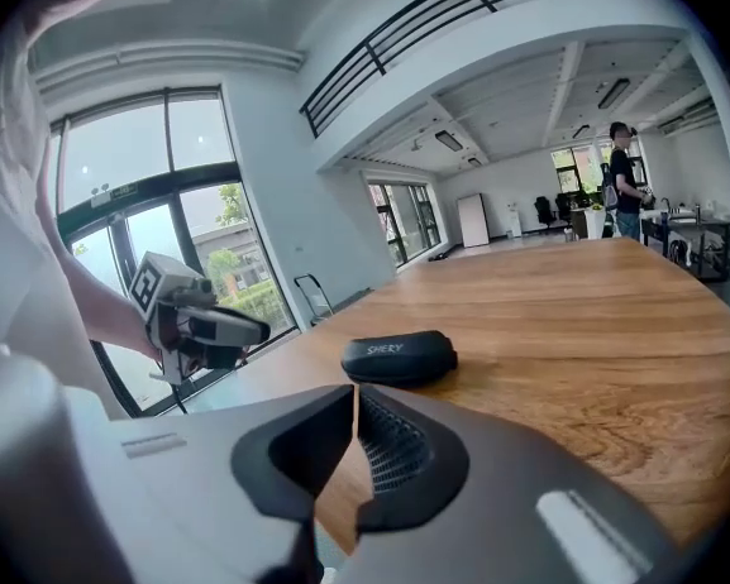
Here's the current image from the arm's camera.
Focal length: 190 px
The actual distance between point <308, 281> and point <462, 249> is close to 448 centimetres.
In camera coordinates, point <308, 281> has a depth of 233 centimetres.
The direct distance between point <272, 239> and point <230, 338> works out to 241 centimetres.
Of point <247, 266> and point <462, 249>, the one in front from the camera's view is point <247, 266>.
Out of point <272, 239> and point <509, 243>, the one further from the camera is point <509, 243>.
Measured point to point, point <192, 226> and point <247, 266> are 89 centimetres apart.
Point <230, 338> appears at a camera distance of 17 centimetres.
